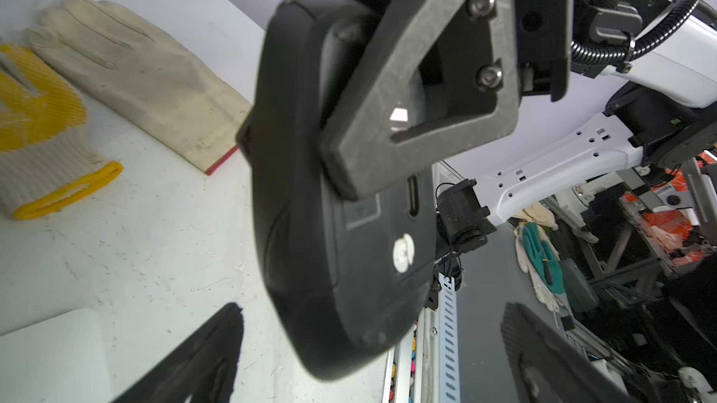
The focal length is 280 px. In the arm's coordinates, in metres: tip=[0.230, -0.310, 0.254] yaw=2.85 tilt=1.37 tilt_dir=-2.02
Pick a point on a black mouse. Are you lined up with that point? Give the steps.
Black mouse: at (332, 218)
Going straight down, the gripper lands at: (378, 318)
Gap right in the image ≈ -0.040 m
Gap up in the image ≈ -0.002 m
Image right, in the arm's axes = (cos(yaw), sin(yaw)) = (cos(2.85), sin(2.85)) = (-0.958, 0.287)
Image up, in the arm's axes = (-sin(yaw), cos(yaw)) = (-0.287, -0.958)
Move = gap right * image right + gap up * image up = -0.040 * (-0.958, 0.287) + (-0.002) * (-0.287, -0.958) = (0.039, -0.010) m
New position = tip + move = (0.230, -0.310) + (0.039, -0.010) = (0.269, -0.320) m
Distance to move = sqrt(0.039^2 + (-0.010)^2) = 0.040 m
Lined up (within 0.02 m)? 0.040 >= 0.02, so no
